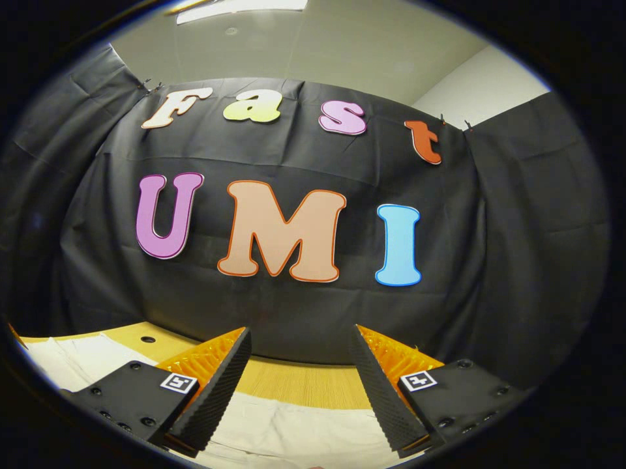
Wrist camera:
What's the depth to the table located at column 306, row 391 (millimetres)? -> 407 mm
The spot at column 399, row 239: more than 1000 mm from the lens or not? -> No
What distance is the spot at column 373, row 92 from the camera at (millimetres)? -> 1973 mm
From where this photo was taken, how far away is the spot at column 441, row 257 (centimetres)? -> 66.0 cm
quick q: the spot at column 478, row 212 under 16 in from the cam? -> No
